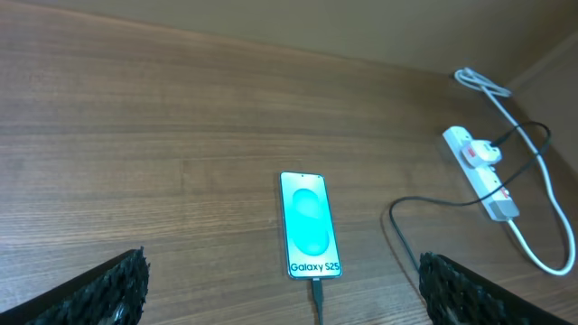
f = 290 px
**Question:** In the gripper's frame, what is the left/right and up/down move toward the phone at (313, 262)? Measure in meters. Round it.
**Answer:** right 0.03 meters; down 0.19 meters

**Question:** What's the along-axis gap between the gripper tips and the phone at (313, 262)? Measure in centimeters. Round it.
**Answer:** 20 centimeters

